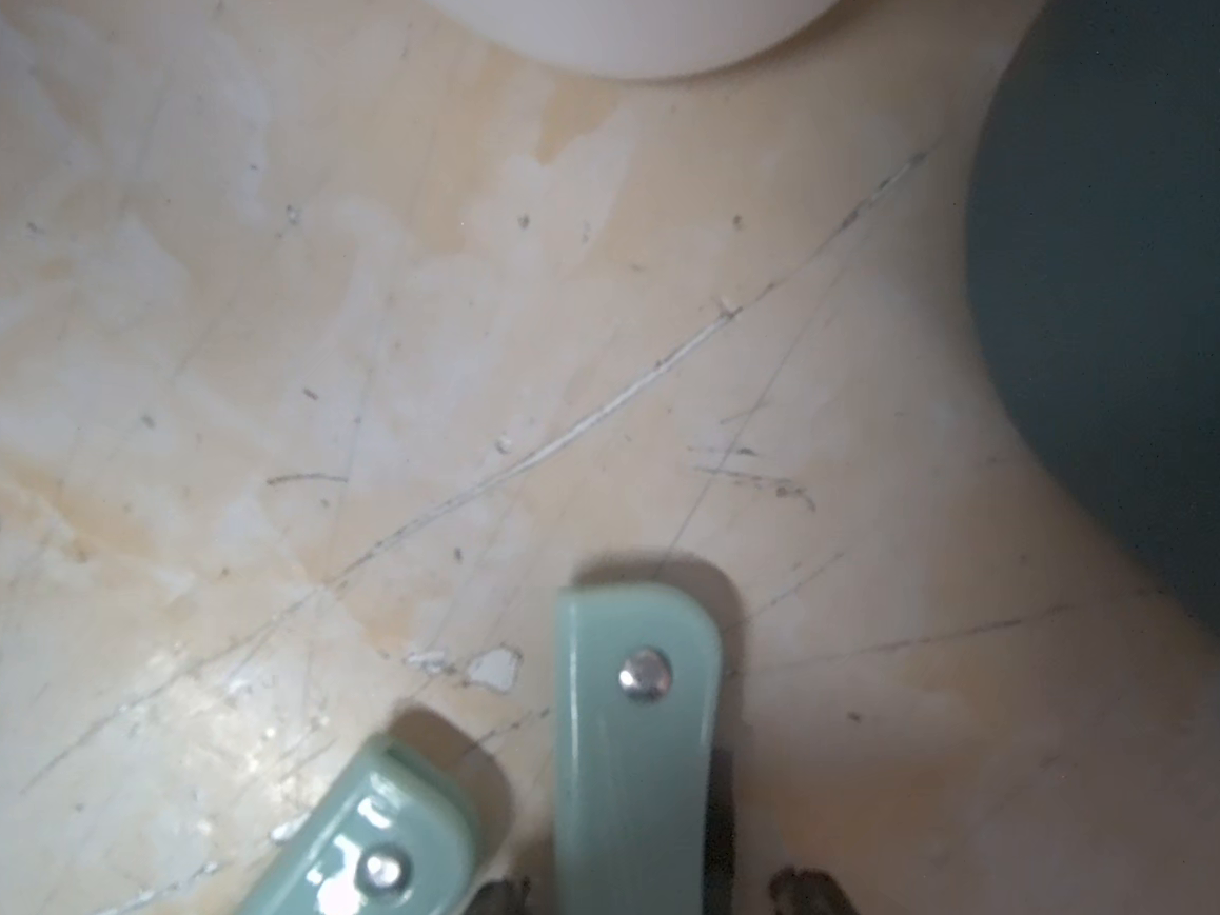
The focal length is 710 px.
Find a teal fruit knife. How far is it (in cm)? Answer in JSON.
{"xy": [632, 744], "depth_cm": 9.2}
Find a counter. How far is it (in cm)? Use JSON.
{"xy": [66, 458], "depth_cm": 9.6}
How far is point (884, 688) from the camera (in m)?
0.102
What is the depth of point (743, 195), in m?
0.099
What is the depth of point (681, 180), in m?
0.099
